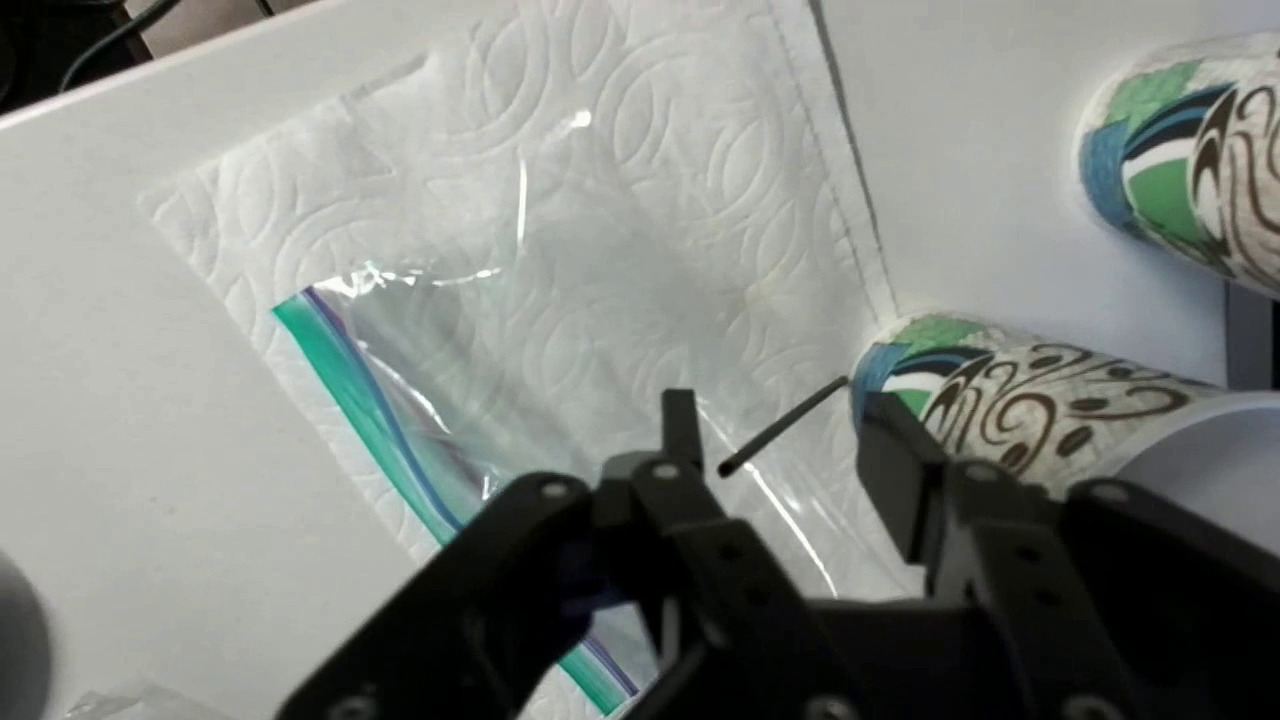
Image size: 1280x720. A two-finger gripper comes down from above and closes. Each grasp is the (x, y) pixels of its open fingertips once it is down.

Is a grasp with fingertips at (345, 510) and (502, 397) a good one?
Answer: Yes

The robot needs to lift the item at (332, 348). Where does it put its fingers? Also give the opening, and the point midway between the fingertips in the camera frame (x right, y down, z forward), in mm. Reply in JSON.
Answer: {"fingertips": [[295, 452], [461, 334]], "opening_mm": 63, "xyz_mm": [-82, 10, 223]}

